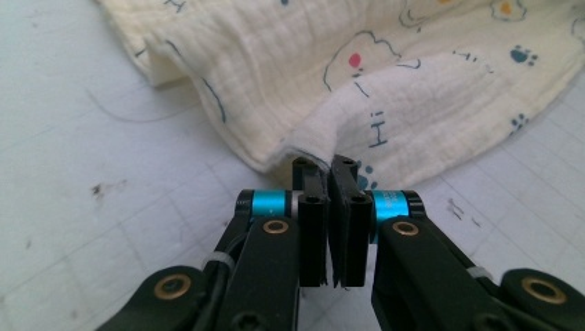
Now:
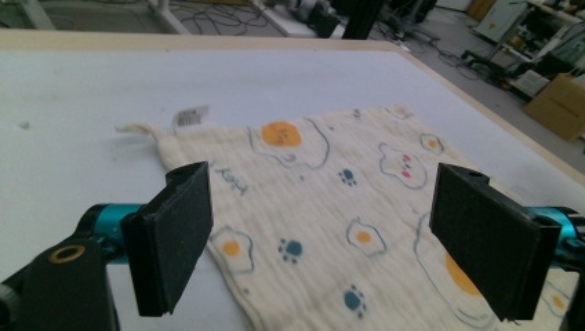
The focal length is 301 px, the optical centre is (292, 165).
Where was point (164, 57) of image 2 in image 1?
out of view
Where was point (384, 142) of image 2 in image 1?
out of view
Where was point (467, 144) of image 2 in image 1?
out of view
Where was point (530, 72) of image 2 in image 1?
out of view
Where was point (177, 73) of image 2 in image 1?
out of view
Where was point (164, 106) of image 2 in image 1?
out of view
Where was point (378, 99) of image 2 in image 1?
out of view
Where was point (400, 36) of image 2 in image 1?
out of view
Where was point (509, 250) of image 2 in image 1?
on the gripper
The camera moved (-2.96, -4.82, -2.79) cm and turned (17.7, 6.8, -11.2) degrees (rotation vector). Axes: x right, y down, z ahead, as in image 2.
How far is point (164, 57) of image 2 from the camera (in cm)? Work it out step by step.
Same point in image 1: out of view, so can't triangulate
Estimated depth ≈ 29.0 cm
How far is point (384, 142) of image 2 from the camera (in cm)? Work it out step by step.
Same point in image 1: out of view, so can't triangulate
Estimated depth ≈ 30.2 cm
